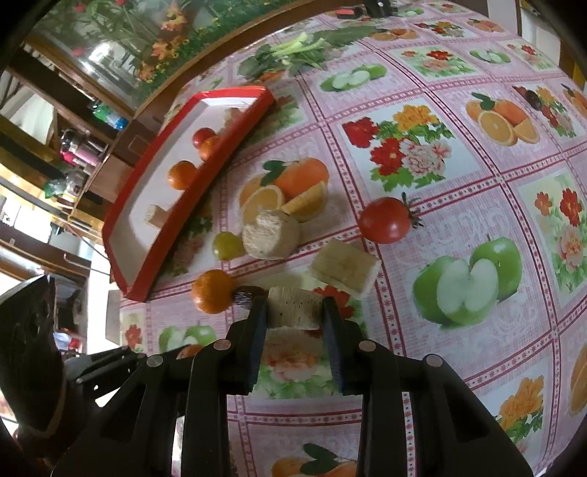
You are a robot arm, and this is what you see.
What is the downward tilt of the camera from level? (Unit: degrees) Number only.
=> 58
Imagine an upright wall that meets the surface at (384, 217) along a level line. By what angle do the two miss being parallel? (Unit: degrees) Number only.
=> 73
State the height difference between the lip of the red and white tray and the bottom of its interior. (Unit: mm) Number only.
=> 27
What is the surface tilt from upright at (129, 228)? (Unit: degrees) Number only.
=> 85
